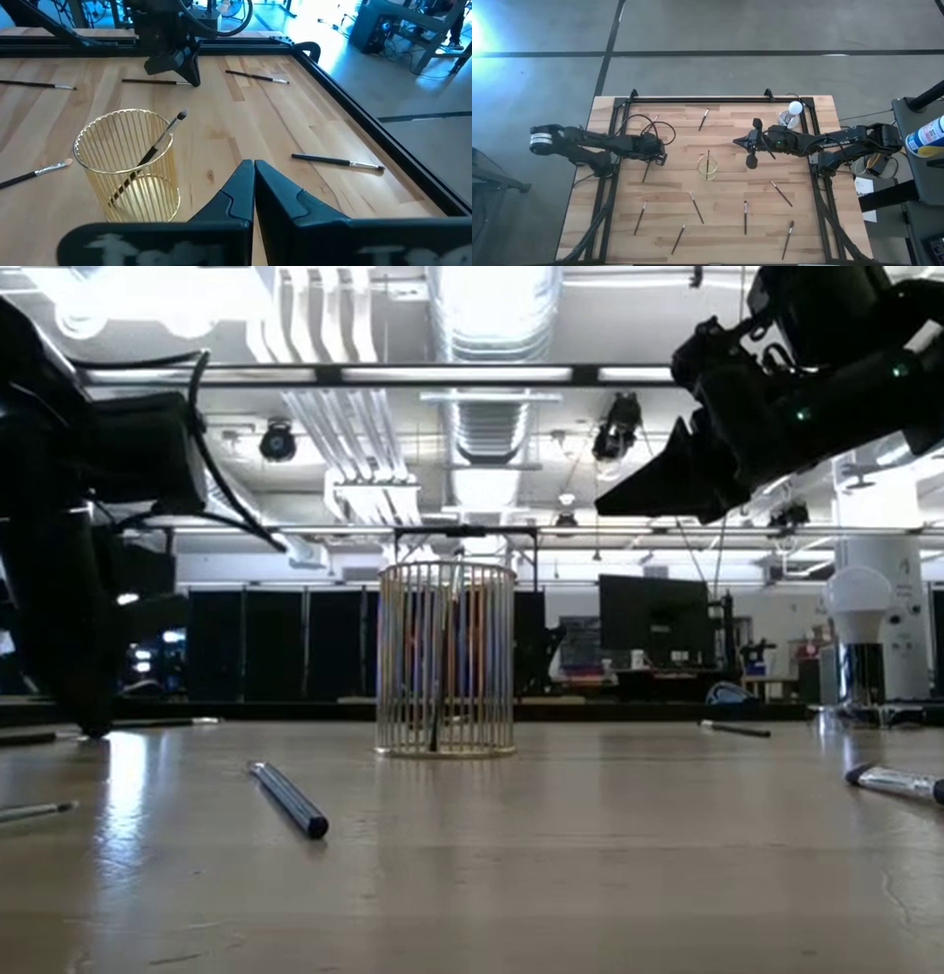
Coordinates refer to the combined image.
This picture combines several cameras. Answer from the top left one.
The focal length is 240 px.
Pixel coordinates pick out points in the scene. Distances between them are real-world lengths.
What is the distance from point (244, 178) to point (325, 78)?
48.4 cm

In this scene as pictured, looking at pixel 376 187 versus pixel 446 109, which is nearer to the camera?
pixel 376 187

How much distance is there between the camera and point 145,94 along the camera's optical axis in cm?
43.4

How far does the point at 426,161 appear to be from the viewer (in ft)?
5.244

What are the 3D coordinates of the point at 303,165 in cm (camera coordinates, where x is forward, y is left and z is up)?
(33.6, -9.6, -4.8)

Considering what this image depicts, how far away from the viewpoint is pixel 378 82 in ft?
7.938

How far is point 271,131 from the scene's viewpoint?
1.263 ft

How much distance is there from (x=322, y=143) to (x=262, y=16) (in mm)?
3941

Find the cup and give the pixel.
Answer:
(130, 166)

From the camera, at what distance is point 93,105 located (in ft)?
1.295

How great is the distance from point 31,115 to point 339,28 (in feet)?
13.152

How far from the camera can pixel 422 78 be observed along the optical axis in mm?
2614

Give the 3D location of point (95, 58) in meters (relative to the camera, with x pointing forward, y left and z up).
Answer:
(0.521, 0.305, 0.157)

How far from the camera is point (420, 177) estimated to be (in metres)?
0.325

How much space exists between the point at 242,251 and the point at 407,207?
0.348 m

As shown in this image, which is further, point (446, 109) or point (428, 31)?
point (428, 31)

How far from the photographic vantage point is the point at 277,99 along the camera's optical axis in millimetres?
461
